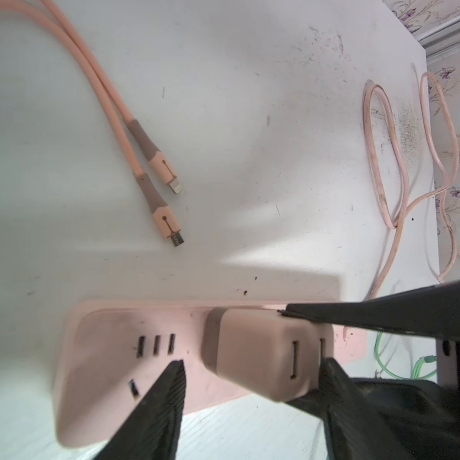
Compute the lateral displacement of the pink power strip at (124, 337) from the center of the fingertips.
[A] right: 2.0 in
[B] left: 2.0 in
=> [B]
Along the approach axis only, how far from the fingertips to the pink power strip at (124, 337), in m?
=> 0.008 m.
